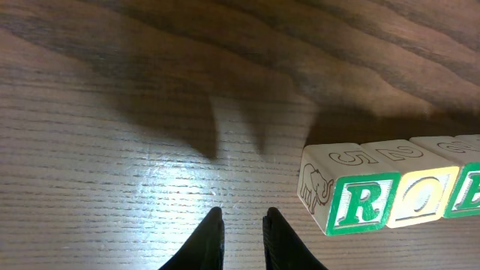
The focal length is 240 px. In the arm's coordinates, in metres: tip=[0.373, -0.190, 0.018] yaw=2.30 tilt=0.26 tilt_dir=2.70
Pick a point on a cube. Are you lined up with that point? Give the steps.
Cube: pixel (347, 181)
Where the gripper would land: (227, 185)
Offset right in the image ≈ 0.043 m
Offset up in the image ≈ 0.015 m
Image right, in the arm's axes = (cos(yaw), sin(yaw)) = (cos(2.30), sin(2.30)) = (-0.666, 0.746)
Image up, in the arm's axes = (-sin(yaw), cos(yaw)) = (-0.746, -0.666)
Move = offset right · image right + offset up · image up = 0.043 · (-0.666, 0.746) + 0.015 · (-0.746, -0.666) = (-0.040, 0.022) m
Target = tip + move = (0.373, -0.190) + (-0.040, 0.022) = (0.333, -0.168) m
Distance to move = √((-0.040)² + 0.022²) = 0.046 m
Lined up (within 0.02 m)? 0.046 ≥ 0.02, so no
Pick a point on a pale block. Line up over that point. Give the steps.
Pale block: pixel (455, 149)
Where the gripper would land: (227, 185)
Offset right in the image ≈ 0.111 m
Offset up in the image ≈ 0.018 m
Image right, in the arm's axes = (cos(yaw), sin(yaw)) = (cos(2.30), sin(2.30)) = (-0.666, 0.746)
Image up, in the arm's axes = (-sin(yaw), cos(yaw)) = (-0.746, -0.666)
Move = offset right · image right + offset up · image up = 0.111 · (-0.666, 0.746) + 0.018 · (-0.746, -0.666) = (-0.087, 0.071) m
Target = tip + move = (0.373, -0.190) + (-0.087, 0.071) = (0.286, -0.119) m
Distance to move = √((-0.087)² + 0.071²) = 0.112 m
Lined up already (within 0.02 m)? 0.112 ≥ 0.02, so no
